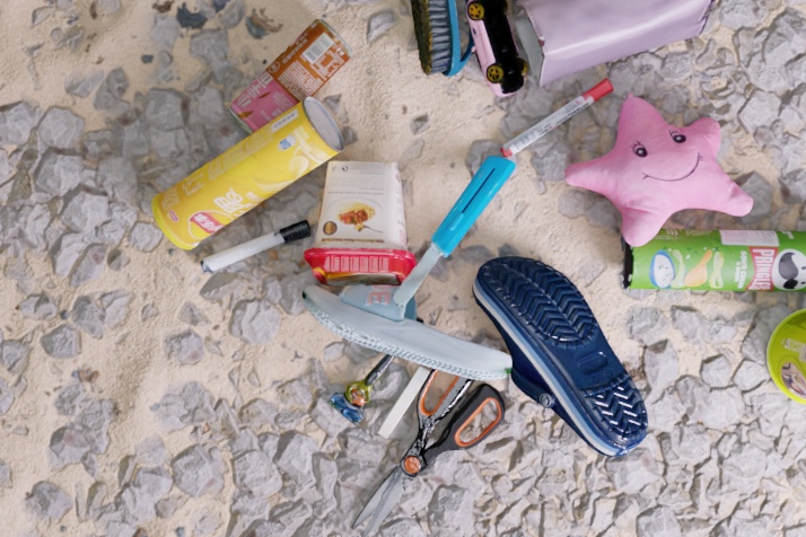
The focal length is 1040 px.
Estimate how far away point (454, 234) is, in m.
1.110
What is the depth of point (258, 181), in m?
1.089
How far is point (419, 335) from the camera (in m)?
1.076
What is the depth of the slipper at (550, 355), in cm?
113.1
